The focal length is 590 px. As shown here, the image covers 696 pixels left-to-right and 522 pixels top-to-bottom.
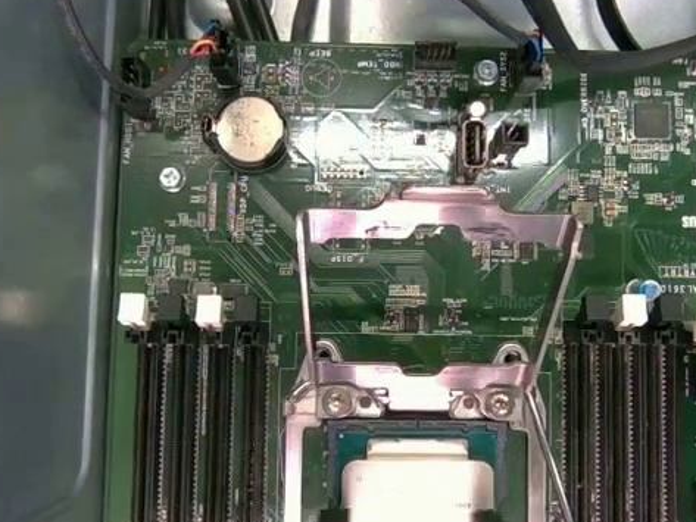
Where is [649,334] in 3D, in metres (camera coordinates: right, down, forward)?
(0.086, 0.021, 0.162)

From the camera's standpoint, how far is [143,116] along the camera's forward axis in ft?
0.59

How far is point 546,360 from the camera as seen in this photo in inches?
6.63

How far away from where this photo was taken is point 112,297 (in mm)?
176

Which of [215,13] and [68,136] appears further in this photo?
[215,13]

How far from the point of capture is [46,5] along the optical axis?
5.81 inches

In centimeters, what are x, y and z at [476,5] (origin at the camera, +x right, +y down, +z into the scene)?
(3.0, -6.0, 13.9)

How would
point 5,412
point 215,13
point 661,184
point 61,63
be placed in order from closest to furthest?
point 5,412 → point 61,63 → point 661,184 → point 215,13

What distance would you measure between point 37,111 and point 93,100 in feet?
0.10

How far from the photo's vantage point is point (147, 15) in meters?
0.20

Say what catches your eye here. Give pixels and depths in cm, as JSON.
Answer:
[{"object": "socket", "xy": [409, 400], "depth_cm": 16.3}, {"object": "cpu", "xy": [409, 497], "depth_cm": 15.5}]

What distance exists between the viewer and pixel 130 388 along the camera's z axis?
16.9 centimetres

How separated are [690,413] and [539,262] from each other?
59 millimetres

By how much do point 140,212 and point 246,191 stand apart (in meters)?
0.03

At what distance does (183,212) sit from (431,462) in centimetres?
10.3

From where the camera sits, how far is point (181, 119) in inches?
7.15

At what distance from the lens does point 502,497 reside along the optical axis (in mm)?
162
